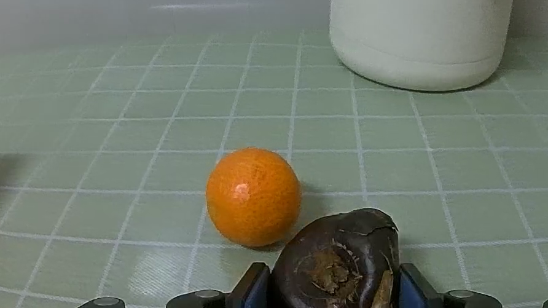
(1) Considering the gripper fingers open to 0.018 metres, is the orange fruit at (x=254, y=189) narrow enough to fit between them?
Solution: No
(2) In image coordinates, must the orange fruit at (x=254, y=189) move up or down to reach the dark fruit at (x=332, y=281)?
Solution: Down
